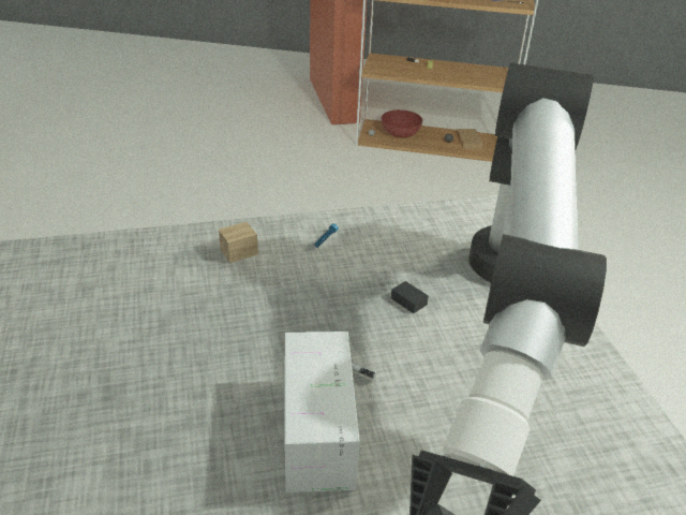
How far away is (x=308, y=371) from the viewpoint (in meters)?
0.650

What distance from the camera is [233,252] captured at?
2.914 ft

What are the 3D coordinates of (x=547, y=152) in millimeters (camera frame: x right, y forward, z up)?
(190, 636, 97)

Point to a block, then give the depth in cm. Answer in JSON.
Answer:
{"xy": [409, 296], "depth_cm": 83.1}

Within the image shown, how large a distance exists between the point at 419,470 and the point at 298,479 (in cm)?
12.8

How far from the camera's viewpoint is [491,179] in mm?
817

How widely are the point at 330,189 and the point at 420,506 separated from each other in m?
2.146

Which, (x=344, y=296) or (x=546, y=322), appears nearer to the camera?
(x=546, y=322)

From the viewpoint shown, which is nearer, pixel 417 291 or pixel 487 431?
pixel 487 431

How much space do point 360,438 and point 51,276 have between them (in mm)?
452

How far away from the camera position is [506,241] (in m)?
0.565

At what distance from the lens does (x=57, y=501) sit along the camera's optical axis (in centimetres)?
61.0

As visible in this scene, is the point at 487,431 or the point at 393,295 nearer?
the point at 487,431

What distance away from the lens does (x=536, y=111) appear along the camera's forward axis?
67.6cm

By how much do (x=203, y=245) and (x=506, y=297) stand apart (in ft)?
1.629

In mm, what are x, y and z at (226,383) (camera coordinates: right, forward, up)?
(-124, 728, -134)

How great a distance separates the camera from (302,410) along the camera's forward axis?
2.007ft

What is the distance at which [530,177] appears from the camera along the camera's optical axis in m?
0.623

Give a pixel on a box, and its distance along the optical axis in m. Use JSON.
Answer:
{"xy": [319, 413], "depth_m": 0.610}
